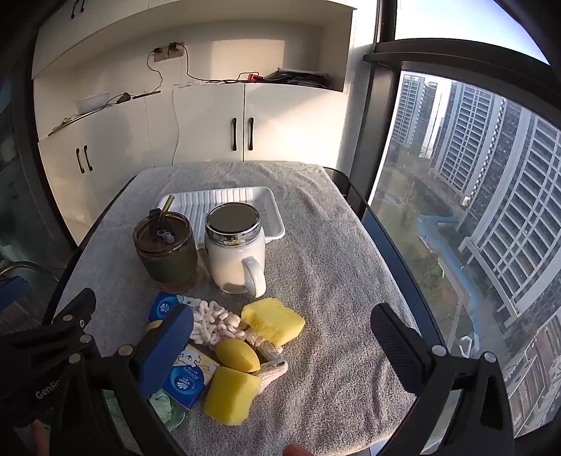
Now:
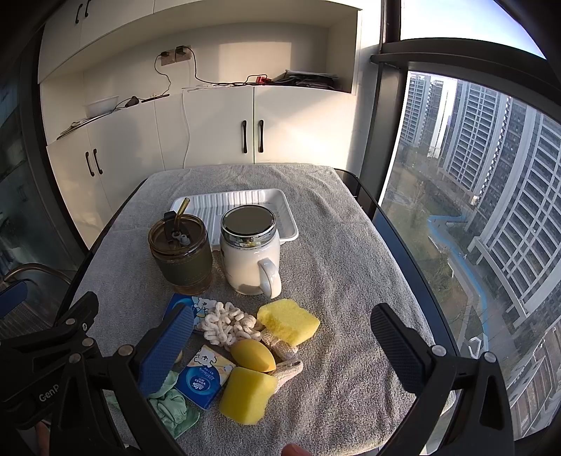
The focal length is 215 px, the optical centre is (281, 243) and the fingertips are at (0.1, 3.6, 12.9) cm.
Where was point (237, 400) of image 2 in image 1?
[222, 400]
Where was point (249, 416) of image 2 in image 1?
[233, 416]
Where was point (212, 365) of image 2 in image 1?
[196, 365]
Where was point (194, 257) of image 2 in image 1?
[178, 255]
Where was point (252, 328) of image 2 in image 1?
[237, 327]
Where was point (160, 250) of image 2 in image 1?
[144, 248]
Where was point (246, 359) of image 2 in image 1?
[230, 359]
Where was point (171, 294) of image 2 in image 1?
[156, 292]
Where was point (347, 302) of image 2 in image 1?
[333, 302]
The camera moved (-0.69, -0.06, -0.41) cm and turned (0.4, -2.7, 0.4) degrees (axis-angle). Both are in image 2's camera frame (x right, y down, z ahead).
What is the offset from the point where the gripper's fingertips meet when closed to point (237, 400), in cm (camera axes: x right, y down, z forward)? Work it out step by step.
Match in image 1: (222, 400)
Lens distortion: too large to triangulate
Estimated depth ≈ 18.1 cm
Right of the camera ≈ -4.6 cm
Down from the camera ≈ 16.6 cm
Offset = (right, down, depth) - fingertips = (-4.6, 16.6, 18.1) - (0.1, 3.6, 12.9) = (-4.7, 13.0, 5.2) cm
Between the fingers? no
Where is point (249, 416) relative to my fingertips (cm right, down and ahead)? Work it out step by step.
Match in image 1: (233, 416)
Lens distortion: too large to triangulate
Estimated depth ≈ 16.7 cm
Right of the camera ≈ -3.2 cm
Down from the camera ≈ 17.7 cm
Offset = (right, down, depth) - fingertips = (-3.2, 17.7, 16.7) - (0.1, 3.6, 12.9) = (-3.3, 14.1, 3.8) cm
Between the fingers? no
